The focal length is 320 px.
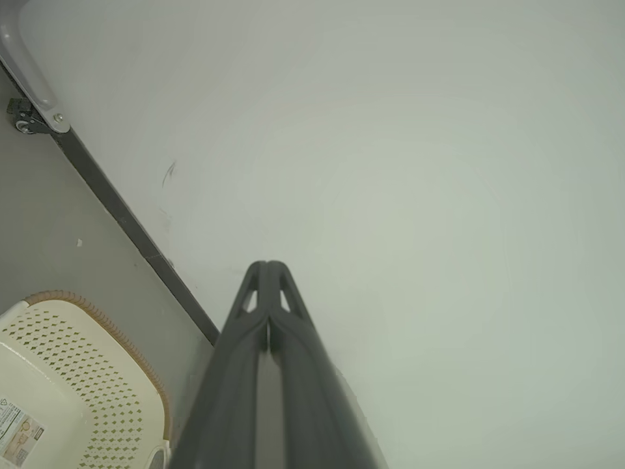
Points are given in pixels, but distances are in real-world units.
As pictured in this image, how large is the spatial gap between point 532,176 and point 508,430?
825 mm

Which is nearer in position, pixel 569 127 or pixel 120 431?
pixel 120 431

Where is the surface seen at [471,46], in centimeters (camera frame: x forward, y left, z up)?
(46.2, -22.3, 26.4)

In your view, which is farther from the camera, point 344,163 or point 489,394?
point 489,394

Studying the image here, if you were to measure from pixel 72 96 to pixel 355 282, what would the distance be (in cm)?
63.8

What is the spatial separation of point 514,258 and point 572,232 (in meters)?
0.10

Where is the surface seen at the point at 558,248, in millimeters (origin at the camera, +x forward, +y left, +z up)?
(647, -461, -26)

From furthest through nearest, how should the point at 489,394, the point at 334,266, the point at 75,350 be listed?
1. the point at 489,394
2. the point at 334,266
3. the point at 75,350

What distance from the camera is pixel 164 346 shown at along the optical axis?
67.2cm

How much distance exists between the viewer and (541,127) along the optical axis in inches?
20.63

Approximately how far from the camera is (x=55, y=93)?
1.581 feet

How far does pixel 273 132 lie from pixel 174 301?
474 millimetres

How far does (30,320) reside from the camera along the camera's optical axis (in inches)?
14.25

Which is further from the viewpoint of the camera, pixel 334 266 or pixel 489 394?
pixel 489 394

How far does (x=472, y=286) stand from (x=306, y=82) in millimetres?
523

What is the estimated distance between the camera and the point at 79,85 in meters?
0.48

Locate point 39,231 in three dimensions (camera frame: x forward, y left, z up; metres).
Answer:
(0.459, 0.436, 0.004)

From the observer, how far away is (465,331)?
773mm

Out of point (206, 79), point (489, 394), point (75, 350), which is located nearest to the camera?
point (75, 350)

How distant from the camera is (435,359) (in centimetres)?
83.0

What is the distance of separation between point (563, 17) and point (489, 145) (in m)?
0.19

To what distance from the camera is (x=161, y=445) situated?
0.42 meters

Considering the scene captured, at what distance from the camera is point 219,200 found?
1.970 ft
